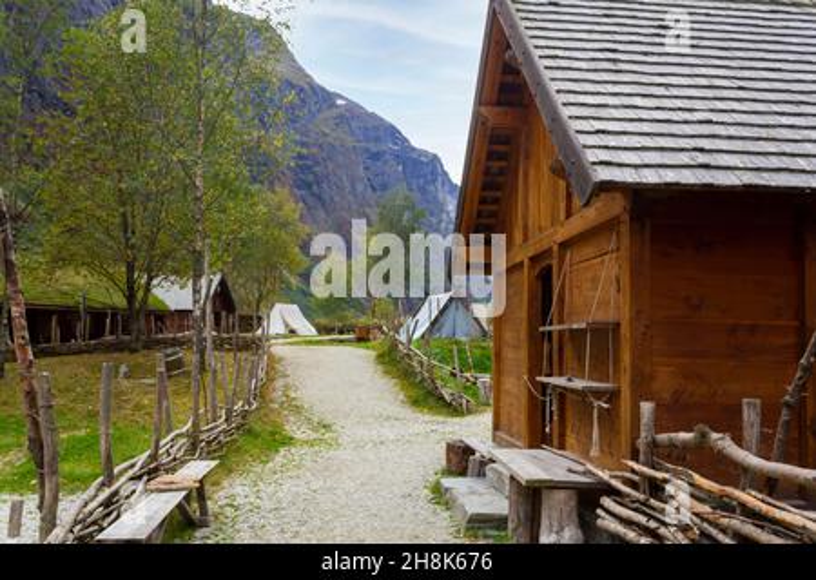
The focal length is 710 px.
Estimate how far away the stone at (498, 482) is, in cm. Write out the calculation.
Edge pixels: (485, 467), (508, 490)
True span: about 35.7 cm
Span in the image = sqrt((508 - 485)^2 + (490 - 467)^2) = 33 px
Distance = focal length * true span / span in the image = 710 * 35.7 / 33 = 768.1 cm
